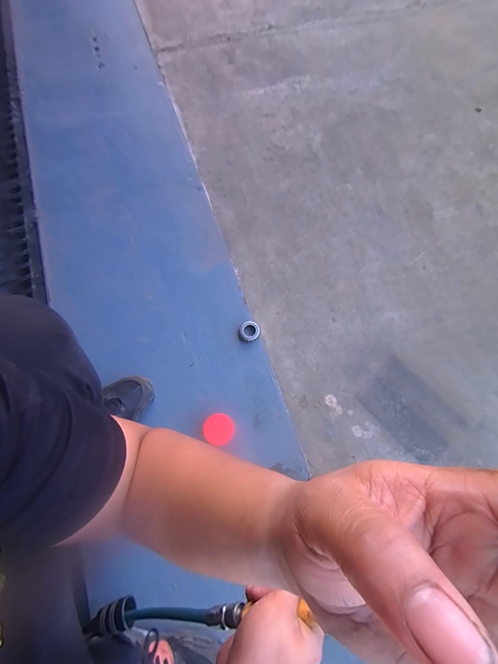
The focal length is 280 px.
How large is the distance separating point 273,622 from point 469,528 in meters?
0.270

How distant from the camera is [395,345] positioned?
69.6 cm

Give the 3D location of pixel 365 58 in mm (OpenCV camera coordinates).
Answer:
(447, -1044, 1055)

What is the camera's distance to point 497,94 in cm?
100.1

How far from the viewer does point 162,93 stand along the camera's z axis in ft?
3.331

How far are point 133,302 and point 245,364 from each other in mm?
345

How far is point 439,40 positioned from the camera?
111.3 centimetres

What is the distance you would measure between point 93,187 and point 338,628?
3.482 feet

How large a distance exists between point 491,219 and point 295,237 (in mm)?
582

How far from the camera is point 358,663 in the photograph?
0.497m

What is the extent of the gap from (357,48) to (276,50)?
1.043 feet

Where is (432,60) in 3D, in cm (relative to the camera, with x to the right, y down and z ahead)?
(72.5, -107.2, 108.9)

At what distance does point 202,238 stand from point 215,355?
0.350 metres

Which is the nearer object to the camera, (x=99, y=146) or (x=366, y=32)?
(x=99, y=146)

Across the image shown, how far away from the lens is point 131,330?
2.352ft

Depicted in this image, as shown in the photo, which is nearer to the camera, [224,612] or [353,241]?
[224,612]

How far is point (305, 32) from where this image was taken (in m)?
1.102

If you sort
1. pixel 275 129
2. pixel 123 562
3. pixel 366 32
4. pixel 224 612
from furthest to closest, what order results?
pixel 366 32 > pixel 275 129 > pixel 123 562 > pixel 224 612

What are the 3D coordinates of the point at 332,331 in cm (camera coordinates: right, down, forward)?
(21.5, -0.2, 71.1)

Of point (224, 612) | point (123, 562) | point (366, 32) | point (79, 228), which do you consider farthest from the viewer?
point (366, 32)

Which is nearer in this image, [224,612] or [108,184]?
[224,612]

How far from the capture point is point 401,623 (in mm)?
69

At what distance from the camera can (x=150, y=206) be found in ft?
2.750
